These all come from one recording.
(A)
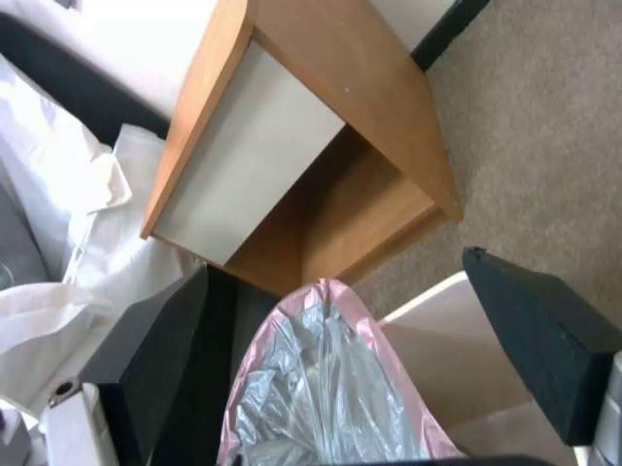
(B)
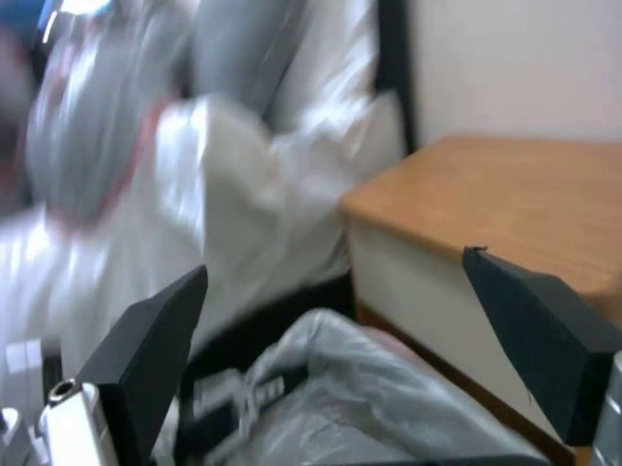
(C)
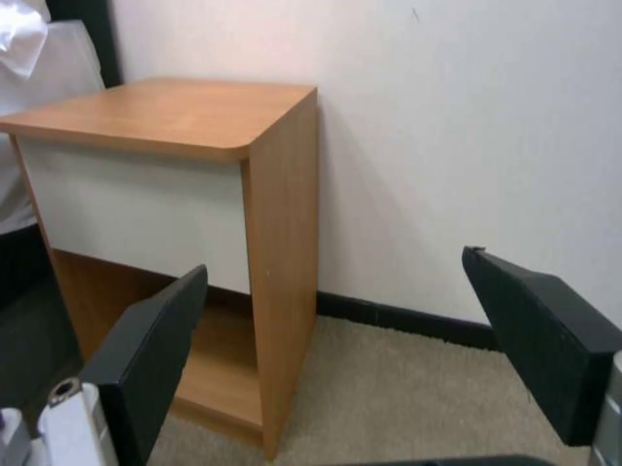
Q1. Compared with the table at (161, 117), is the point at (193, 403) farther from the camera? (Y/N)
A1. Y

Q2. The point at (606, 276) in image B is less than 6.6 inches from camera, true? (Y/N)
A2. N

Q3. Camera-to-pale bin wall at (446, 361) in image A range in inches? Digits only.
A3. 13.1

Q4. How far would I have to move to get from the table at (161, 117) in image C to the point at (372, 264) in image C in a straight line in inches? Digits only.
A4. 19.6

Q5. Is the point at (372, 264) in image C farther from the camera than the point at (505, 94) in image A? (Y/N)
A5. Y

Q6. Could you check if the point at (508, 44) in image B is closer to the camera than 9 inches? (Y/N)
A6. N

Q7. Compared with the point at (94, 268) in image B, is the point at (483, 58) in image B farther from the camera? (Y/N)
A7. Y

